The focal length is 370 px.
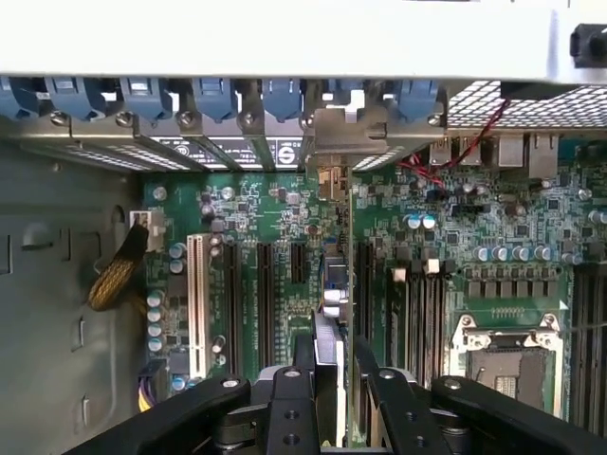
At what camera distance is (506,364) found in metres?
0.24

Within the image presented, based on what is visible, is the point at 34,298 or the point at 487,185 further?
the point at 487,185

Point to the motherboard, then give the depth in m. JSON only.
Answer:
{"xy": [255, 219], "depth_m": 0.232}

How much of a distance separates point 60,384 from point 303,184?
15.9 cm

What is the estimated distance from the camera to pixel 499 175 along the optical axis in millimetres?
235

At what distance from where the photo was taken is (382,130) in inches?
4.87

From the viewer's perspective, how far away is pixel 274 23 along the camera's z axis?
79 mm

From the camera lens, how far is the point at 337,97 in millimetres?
121

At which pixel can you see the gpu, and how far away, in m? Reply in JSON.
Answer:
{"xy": [340, 283], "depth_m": 0.146}

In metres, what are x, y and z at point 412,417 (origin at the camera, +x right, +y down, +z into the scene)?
(0.024, 0.042, 0.083)

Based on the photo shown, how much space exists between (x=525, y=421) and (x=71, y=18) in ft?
0.43

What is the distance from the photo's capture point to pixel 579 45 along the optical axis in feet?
0.27

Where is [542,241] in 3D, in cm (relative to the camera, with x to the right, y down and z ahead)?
(15.4, 0.6, 23.9)

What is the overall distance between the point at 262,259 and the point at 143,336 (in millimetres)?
92

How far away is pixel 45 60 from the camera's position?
7.7 cm

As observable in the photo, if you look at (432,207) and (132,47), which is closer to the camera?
(132,47)

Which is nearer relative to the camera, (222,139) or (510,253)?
(222,139)

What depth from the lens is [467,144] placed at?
217 millimetres

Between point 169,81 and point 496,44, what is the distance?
9.0 cm
